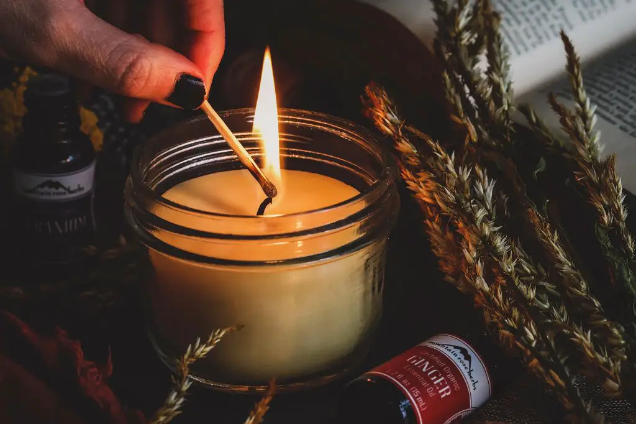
| the wooden matchstick z-depth | 320 millimeters |
| the wooden matchstick est. width | 3 millimeters |
| the cream colored wax width, estimated | 71 millimeters |
| breadth of the glass candle jar | 87 millimeters |
| the dark glass bottle @ (52, 176) width across | 30 millimeters |
| the dried flower stem @ (474, 280) grasp width | 20 millimeters |
